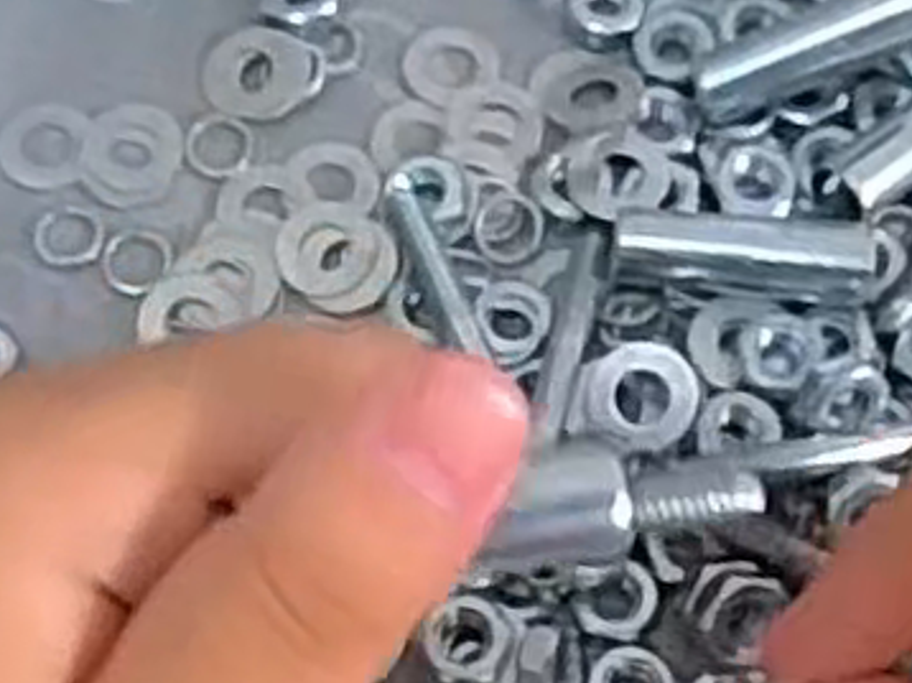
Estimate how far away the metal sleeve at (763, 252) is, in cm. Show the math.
Edges: (611, 247), (881, 264)
Real size ≈ 4.2 cm
Size in pixels = √((881 − 611)² + (264 − 247)²) = 271 px
Focal length ≈ 1660 px
Depth = focal length × real size ÷ size in pixels = 1660 × 4.2 ÷ 271 = 25.7 cm
